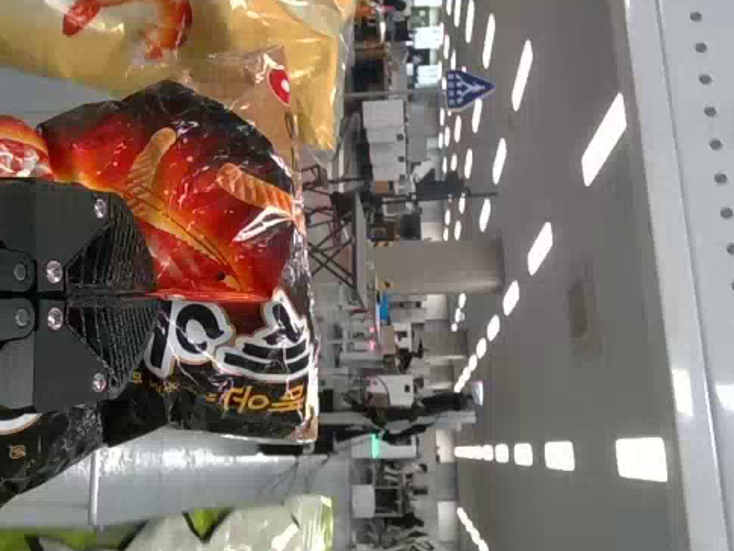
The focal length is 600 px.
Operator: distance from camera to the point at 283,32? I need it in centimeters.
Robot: Measured from the camera, the point at 283,32 is 25.2 centimeters away.
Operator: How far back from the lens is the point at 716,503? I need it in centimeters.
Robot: In camera coordinates, the point at 716,503 has a depth of 23.0 centimeters.
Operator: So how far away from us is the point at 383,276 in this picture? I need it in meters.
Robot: The camera is separated from the point at 383,276 by 6.402 meters.
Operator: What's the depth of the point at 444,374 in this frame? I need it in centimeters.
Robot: The z-distance from the camera to the point at 444,374 is 655.1 centimeters.
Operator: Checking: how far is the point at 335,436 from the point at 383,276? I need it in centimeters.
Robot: The estimated distance from the point at 383,276 to the point at 335,436 is 249.9 centimeters.
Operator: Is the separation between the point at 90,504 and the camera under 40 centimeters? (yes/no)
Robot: yes
